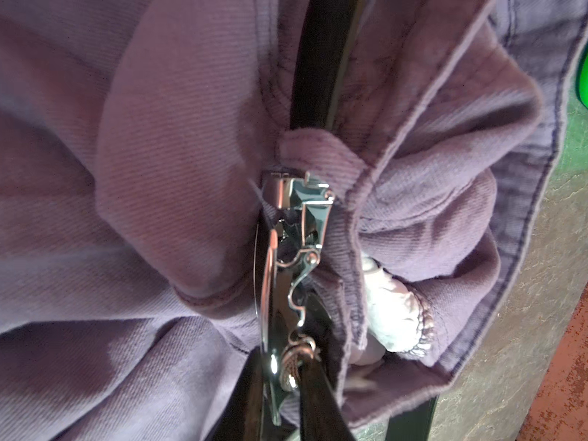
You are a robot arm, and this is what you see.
Pick the farther one: the spot at (207, 329) or the spot at (264, 72).
The spot at (207, 329) is further away.
Pick the farther one: the spot at (7, 315) or the spot at (461, 294).
The spot at (461, 294) is further away.
In three-dimensional space, how far apart are the spot at (207, 329) and the spot at (264, 72)?
~0.110 m
Give me the range from the camera to the spot at (362, 92).
The depth is 0.080 m.
Depth of the spot at (125, 21) from the viewer?
It's 0.076 m away.
What's the z-distance of the spot at (19, 243) from the camera?
0.070 m, roughly.
What is the direct line distance between the spot at (7, 315) and the spot at (19, 243)?
My estimate is 0.025 m.
